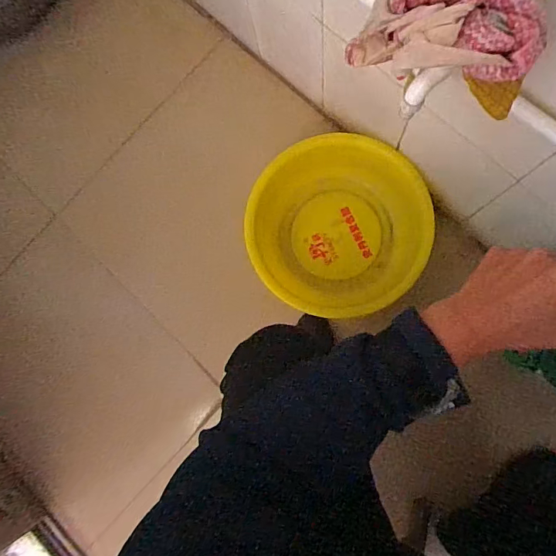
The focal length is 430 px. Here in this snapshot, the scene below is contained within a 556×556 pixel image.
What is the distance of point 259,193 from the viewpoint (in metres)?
0.845

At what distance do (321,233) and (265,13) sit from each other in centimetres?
43.2

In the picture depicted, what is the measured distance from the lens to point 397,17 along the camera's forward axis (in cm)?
35.8

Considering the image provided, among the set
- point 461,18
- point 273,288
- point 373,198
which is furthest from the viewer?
point 373,198

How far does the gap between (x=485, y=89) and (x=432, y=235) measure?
0.426m

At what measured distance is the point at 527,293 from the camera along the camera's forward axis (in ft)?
1.128

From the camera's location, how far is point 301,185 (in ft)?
2.945

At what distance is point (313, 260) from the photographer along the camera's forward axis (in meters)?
0.899

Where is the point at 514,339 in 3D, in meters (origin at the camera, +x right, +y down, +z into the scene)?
(0.194, 0.050, 0.355)

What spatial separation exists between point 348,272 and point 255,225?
22.0 centimetres

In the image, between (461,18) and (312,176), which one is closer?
(461,18)

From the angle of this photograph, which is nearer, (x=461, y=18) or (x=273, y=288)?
(x=461, y=18)

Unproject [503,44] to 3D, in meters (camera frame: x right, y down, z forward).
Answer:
(0.167, -0.173, 0.322)

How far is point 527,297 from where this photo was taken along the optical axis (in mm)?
344

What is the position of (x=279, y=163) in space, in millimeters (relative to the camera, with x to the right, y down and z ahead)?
(4, -227, 858)

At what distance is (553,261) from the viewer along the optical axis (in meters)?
0.340

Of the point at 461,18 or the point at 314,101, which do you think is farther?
the point at 314,101

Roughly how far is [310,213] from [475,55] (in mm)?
591

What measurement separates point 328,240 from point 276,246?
4.41 inches

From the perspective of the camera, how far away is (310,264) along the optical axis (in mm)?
898

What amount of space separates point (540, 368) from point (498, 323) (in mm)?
355

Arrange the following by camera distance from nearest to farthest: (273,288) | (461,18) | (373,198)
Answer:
1. (461,18)
2. (273,288)
3. (373,198)

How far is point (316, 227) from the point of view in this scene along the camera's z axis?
2.977 feet
